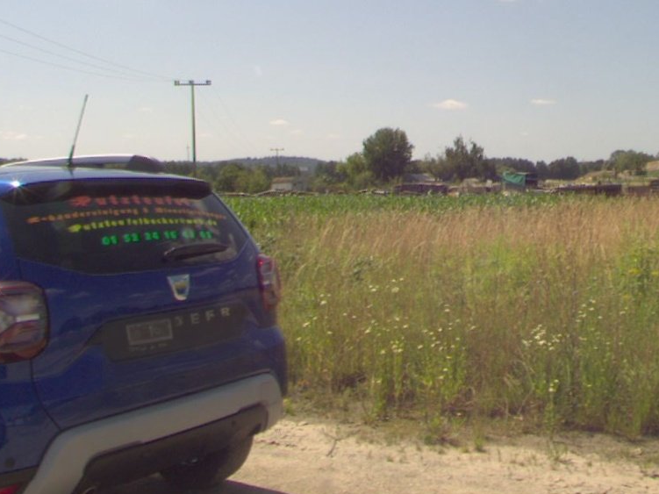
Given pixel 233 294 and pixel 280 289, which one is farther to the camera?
pixel 280 289

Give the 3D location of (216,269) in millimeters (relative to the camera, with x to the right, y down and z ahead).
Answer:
(-470, 88, 3827)

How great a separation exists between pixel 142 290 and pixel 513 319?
3.39m

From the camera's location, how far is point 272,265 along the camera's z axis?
4151 mm

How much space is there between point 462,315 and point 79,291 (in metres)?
3.80

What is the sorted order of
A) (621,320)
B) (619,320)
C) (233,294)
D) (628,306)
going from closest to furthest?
(233,294), (621,320), (619,320), (628,306)

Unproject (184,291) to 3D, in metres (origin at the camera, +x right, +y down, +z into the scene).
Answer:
(-0.57, 0.17, 3.64)

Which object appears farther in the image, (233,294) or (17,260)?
(233,294)

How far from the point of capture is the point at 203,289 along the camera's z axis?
373cm

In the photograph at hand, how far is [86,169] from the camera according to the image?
4168 mm

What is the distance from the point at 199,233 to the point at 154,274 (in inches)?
14.4

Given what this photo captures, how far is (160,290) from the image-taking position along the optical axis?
353 cm

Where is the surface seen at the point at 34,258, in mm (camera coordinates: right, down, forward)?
(-1022, 31, 3235)

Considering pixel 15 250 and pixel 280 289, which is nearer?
pixel 15 250

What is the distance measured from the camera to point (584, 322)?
20.0 ft

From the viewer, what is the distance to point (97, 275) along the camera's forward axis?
338 centimetres

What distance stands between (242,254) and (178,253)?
1.45 ft

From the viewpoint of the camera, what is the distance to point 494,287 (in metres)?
7.49

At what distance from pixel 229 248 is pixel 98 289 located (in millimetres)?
703

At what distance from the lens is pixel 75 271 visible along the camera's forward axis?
3405 millimetres

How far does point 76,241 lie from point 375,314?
3945mm

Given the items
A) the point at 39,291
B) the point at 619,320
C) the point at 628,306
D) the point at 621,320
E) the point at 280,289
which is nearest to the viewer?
the point at 39,291

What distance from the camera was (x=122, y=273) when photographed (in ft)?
11.3
